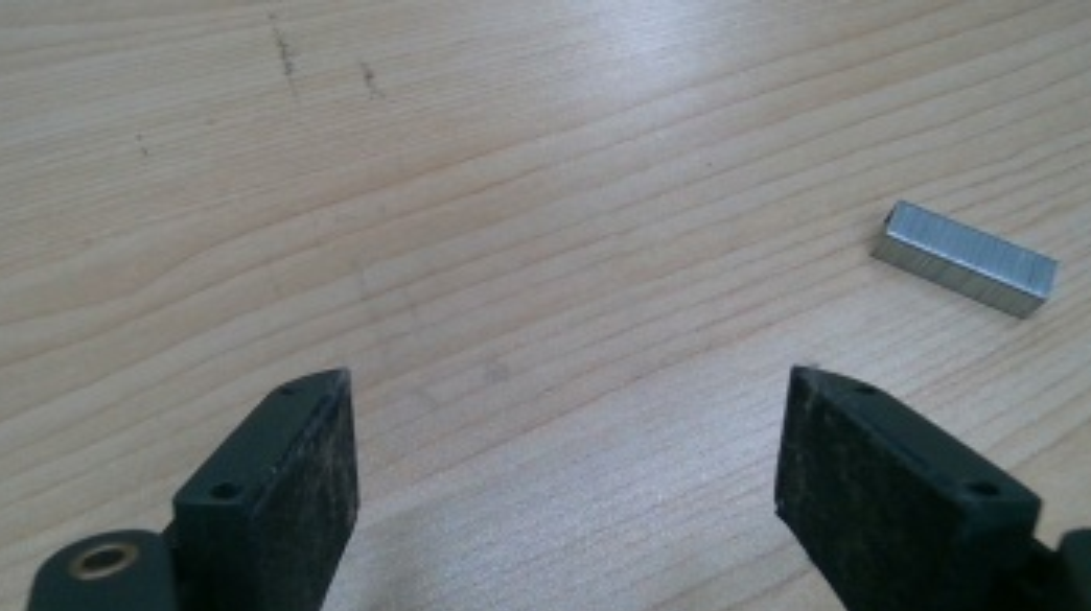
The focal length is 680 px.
Quick one: is the staples under 3 centimetres wide? Yes or no?
Yes.
What distance separates the staples from the camera? Give it in cm. Tell me briefly.
It's roughly 15 centimetres from the lens.
